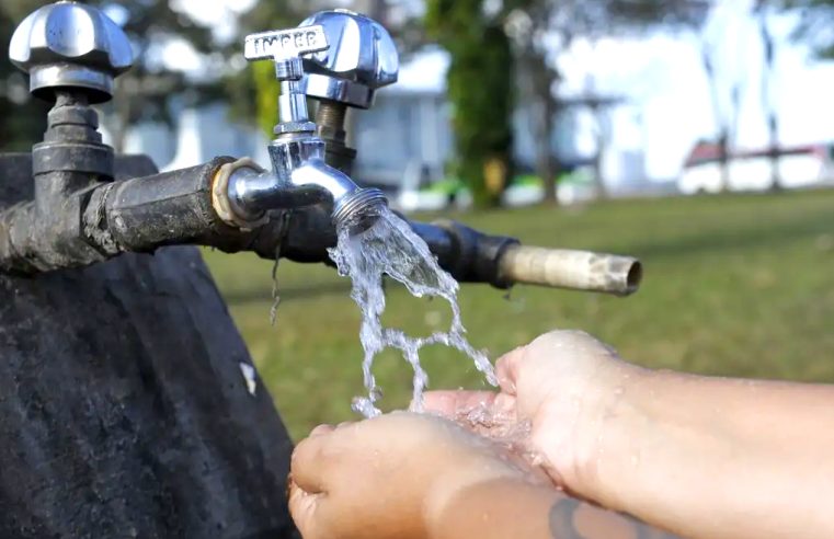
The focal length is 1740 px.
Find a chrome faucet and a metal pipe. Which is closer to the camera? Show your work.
Chrome faucet: pixel (295, 144), depth ~ 94.3 cm
Metal pipe: pixel (571, 270), depth ~ 119.6 cm
Compare the depths: 94.3 < 119.6
Closer to the camera: chrome faucet
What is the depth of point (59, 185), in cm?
103.6
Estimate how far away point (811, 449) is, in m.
0.894
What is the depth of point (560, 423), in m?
0.962
